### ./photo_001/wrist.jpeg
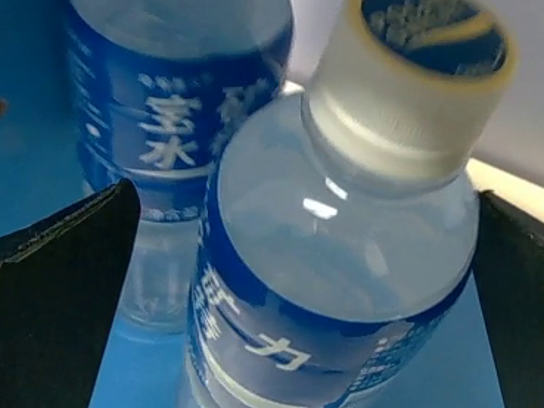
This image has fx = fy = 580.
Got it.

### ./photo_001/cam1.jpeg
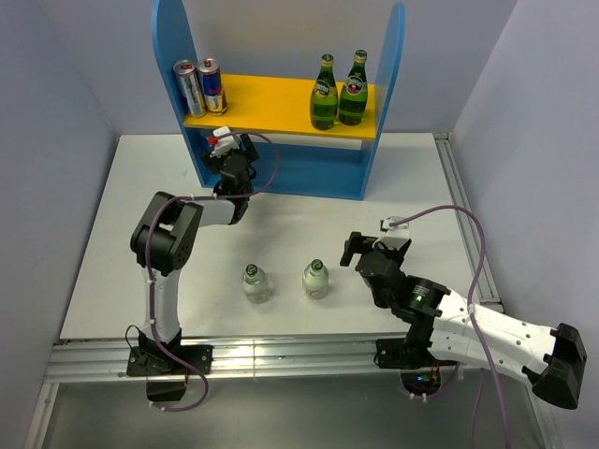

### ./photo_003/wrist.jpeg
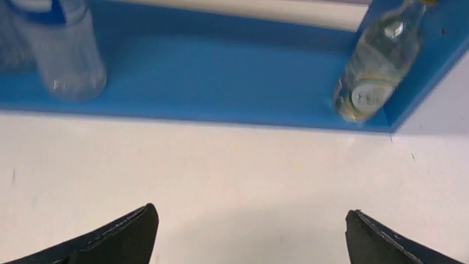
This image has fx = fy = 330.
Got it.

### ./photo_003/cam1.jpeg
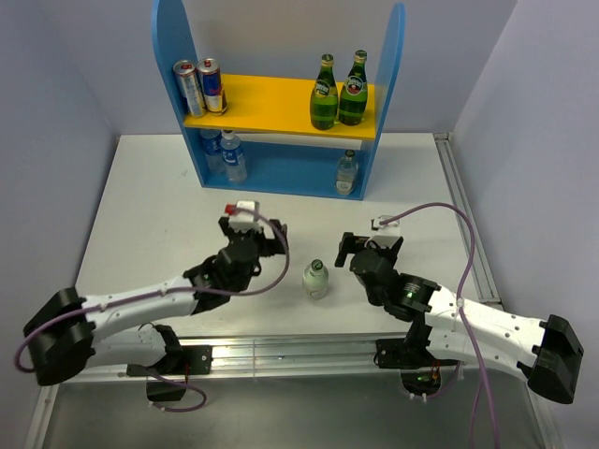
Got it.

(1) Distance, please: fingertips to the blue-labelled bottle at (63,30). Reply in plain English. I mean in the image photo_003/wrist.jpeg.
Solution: From the fingertips, the distance to the blue-labelled bottle at (63,30) comes to 26.0cm.
